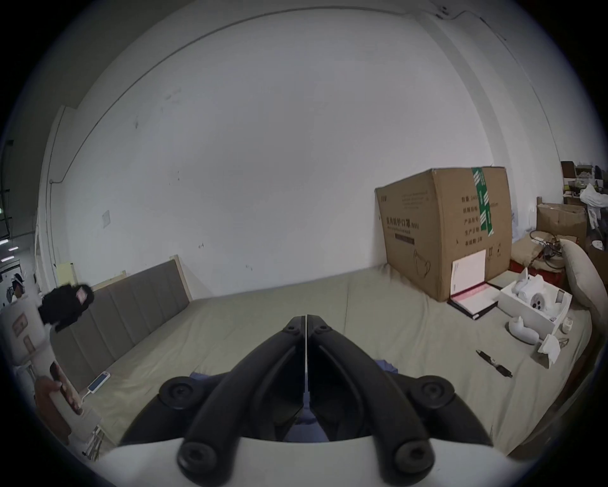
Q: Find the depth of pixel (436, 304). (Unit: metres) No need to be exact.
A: 0.55 metres
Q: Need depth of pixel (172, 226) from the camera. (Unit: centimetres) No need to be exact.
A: 117 centimetres
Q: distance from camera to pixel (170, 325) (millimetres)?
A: 819 millimetres
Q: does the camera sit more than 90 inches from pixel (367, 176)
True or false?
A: false
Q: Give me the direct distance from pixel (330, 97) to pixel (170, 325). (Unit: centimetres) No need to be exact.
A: 181 centimetres
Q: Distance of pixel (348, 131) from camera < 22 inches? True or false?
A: false
